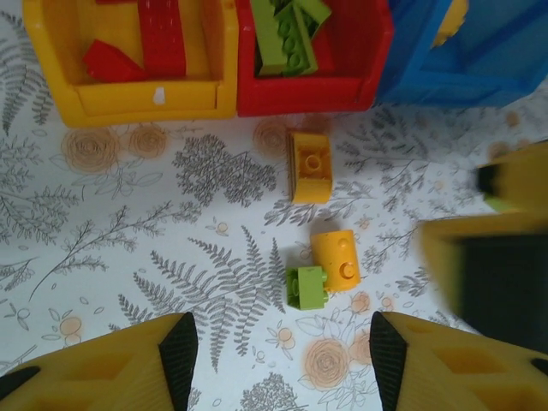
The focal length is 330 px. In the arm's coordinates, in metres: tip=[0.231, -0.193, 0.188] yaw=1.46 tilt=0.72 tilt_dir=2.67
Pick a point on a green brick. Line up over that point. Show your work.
Green brick: pixel (306, 287)
Where the gripper would land: (214, 296)
Error right in the image ≈ 0.064 m
Error up in the image ≈ 0.007 m
Image right, in the arm's axes = (cos(yaw), sin(yaw)) = (cos(1.46), sin(1.46)) = (0.111, 0.994)
Image up, in the arm's axes = (-sin(yaw), cos(yaw)) = (-0.994, 0.111)
Move = error right × image right + error up × image up = 0.064 × (0.111, 0.994) + 0.007 × (-0.994, 0.111) = (0.000, 0.064) m
Goal = tip + move = (0.231, -0.193) + (0.000, 0.064) = (0.231, -0.129) m
Distance to move = √(0.000² + 0.064²) = 0.064 m
Lined up before the move (within 0.02 m)? 0.064 ≥ 0.02, so no
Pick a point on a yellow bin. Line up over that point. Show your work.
Yellow bin: pixel (137, 104)
Where the gripper would land: (214, 296)
Error right in the image ≈ -0.061 m
Error up in the image ≈ 0.133 m
Image right, in the arm's axes = (cos(yaw), sin(yaw)) = (cos(1.46), sin(1.46)) = (0.111, 0.994)
Image up, in the arm's axes = (-sin(yaw), cos(yaw)) = (-0.994, 0.111)
Move = error right × image right + error up × image up = -0.061 × (0.111, 0.994) + 0.133 × (-0.994, 0.111) = (-0.139, -0.046) m
Goal = tip + move = (0.231, -0.193) + (-0.139, -0.046) = (0.092, -0.239) m
Distance to move = √((-0.139)² + (-0.046)²) = 0.146 m
Lined up before the move (within 0.02 m)? 0.146 ≥ 0.02, so no
